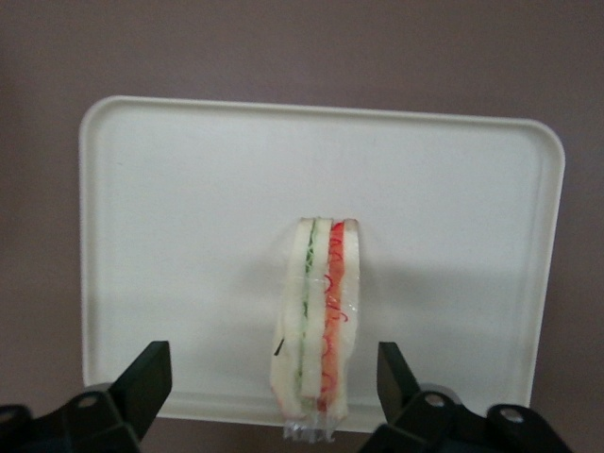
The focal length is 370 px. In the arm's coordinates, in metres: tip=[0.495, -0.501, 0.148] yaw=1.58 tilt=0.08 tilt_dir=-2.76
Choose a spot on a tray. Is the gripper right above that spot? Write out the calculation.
Tray: at (180, 189)
Spot straight below the gripper: (290, 293)
Error right in the picture ≈ -0.091 m
Error up in the picture ≈ 0.075 m
Picture right, in the arm's axes = (cos(yaw), sin(yaw)) = (cos(1.58), sin(1.58)) = (-0.009, 1.000)
Picture up, in the arm's axes = (-sin(yaw), cos(yaw)) = (-1.000, -0.009)
Move = error right * picture right + error up * picture up = -0.091 * (-0.009, 1.000) + 0.075 * (-1.000, -0.009) = (-0.074, -0.092) m
New position = tip + move = (0.495, -0.501) + (-0.074, -0.092) = (0.421, -0.593) m
Length of the move = sqrt((-0.074)^2 + (-0.092)^2) = 0.118 m
Lined up (within 0.02 m)? 0.118 >= 0.02, so no
